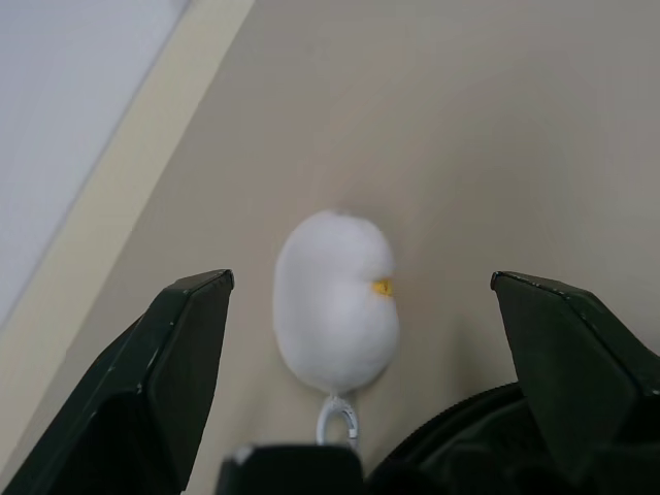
1. Which of these is closer to the viewer: the spot at pixel 582,365 or the fluffy white ball charm seen at 335,299? Answer in JSON.
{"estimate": "spot at pixel 582,365"}
2. Tell me how far into the scene the spot at pixel 119,349 sits, measured from the camera. I need it in centimetres. Answer in JSON.
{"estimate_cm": 6.4}
3. Say the depth of the spot at pixel 615,438. I need it in centimetres. Answer in JSON.
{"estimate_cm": 6.2}
4. Find out if the spot at pixel 386,305 is farther than 7.6 cm from the camera
Answer in JSON.
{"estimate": true}
5. Report the depth value at the spot at pixel 98,370. I need it in centimetres. Answer in JSON.
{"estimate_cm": 6.1}
6. Camera-to-spot at pixel 370,333 range, in centimetres? Answer in JSON.
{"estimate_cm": 15.5}
7. At what distance from the camera does the spot at pixel 190,297 appear, in centimetres? Answer in JSON.
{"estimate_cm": 7.4}
